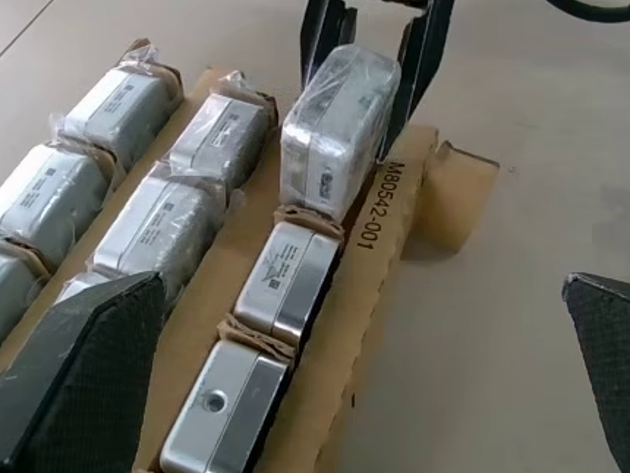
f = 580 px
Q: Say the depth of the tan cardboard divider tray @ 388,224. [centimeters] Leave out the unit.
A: 20.2
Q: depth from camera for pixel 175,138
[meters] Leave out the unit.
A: 0.228
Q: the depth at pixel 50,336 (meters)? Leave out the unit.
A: 0.072
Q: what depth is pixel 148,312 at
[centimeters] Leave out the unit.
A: 9.4
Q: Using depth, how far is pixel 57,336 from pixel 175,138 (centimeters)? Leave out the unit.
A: 16.6
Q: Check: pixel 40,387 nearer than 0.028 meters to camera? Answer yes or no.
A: No.
